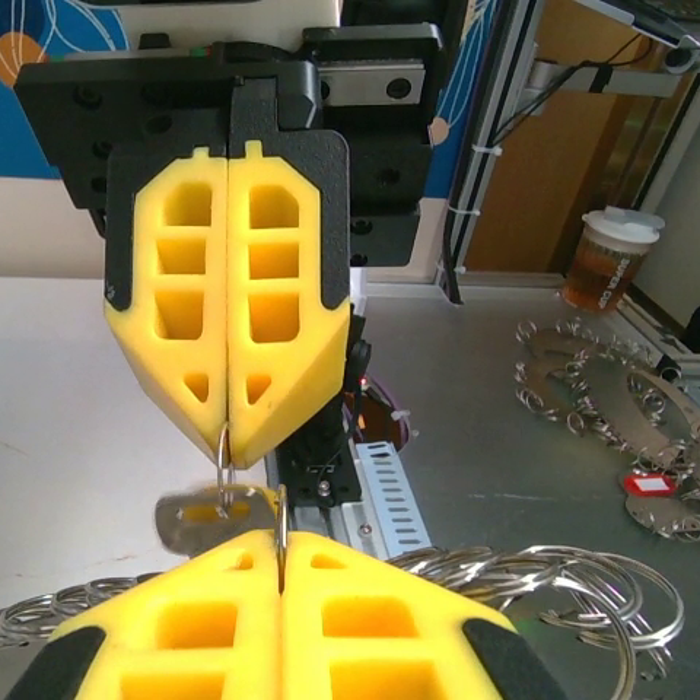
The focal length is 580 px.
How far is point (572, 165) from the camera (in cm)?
99.2
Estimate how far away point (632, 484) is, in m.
0.543
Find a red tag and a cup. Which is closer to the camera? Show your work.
Red tag: at (655, 484), depth ≈ 54.3 cm
Cup: at (619, 236), depth ≈ 74.7 cm
Depths: 54.3 < 74.7
Closer to the camera: red tag
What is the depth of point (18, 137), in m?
0.683
